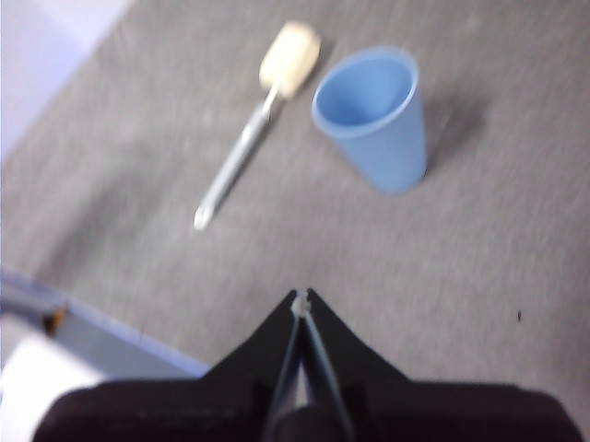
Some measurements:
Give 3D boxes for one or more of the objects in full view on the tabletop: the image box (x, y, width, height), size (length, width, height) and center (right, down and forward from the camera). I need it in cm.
- blue plastic cup: [312, 48, 115, 144], [8.1, 8.0, 10.8], [7.5, -7.3, 35.7] cm

